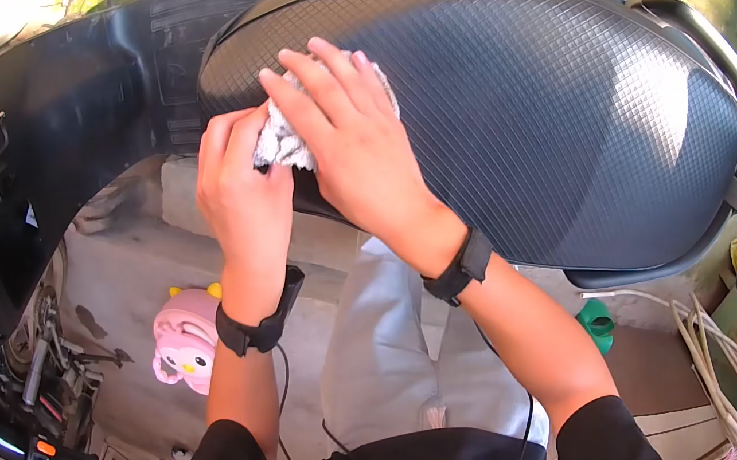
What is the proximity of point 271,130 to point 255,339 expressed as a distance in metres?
0.16

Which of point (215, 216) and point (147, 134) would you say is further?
point (147, 134)

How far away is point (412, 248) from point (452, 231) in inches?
1.27

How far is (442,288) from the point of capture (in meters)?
0.26

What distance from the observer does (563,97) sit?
25.8 centimetres

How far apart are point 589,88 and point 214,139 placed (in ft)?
1.01

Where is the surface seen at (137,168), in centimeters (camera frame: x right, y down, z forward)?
(-81.5, -23.2, 104.3)

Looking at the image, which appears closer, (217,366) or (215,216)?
(215,216)

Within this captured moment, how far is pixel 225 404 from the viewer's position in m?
0.27

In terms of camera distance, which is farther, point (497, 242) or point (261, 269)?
point (497, 242)

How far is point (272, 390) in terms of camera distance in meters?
0.29

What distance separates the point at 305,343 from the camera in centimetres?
115.0

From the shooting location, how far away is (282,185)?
0.849 feet

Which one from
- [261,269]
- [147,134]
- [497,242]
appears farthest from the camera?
[147,134]

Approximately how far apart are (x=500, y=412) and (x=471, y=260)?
0.33m

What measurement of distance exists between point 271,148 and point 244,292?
112mm

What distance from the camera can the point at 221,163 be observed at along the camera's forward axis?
0.23m

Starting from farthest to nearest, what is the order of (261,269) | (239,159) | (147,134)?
(147,134), (261,269), (239,159)

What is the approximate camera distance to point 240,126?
0.767 ft

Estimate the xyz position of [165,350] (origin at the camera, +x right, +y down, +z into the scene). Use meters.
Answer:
(-0.650, 0.367, 0.937)

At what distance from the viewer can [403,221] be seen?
0.25m

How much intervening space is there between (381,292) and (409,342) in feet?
0.39

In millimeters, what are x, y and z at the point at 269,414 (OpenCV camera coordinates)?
(-94, 171, 288)
